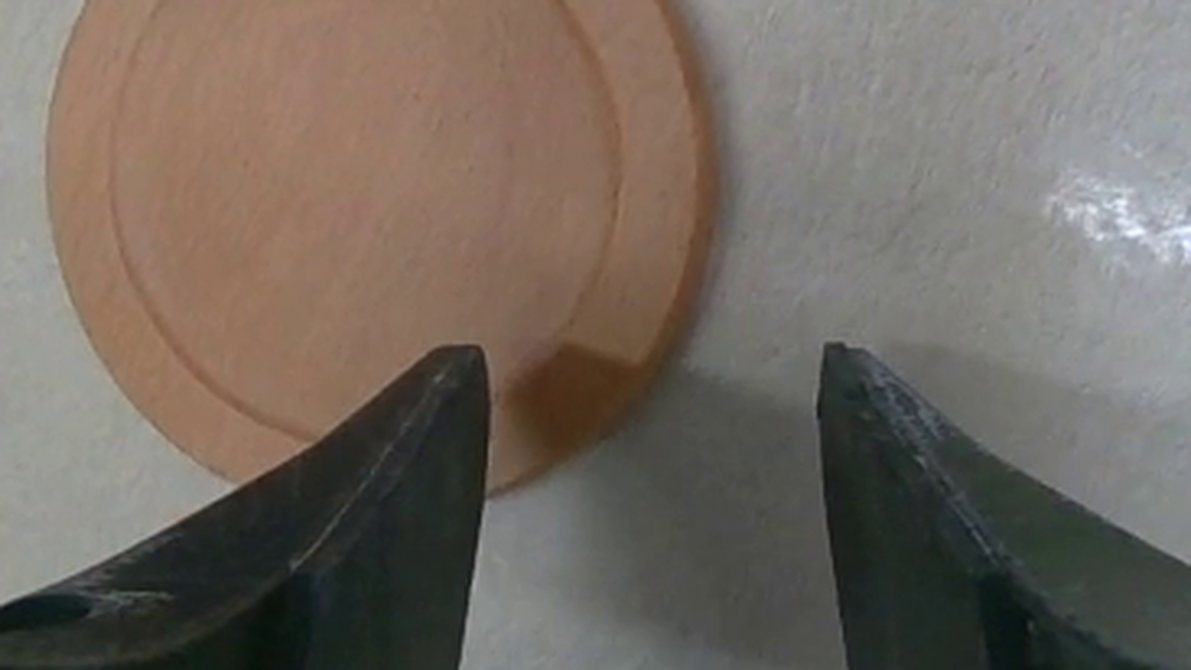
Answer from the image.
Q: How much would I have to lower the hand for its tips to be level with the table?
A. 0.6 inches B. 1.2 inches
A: A
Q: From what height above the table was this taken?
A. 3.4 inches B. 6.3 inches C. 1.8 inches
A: B
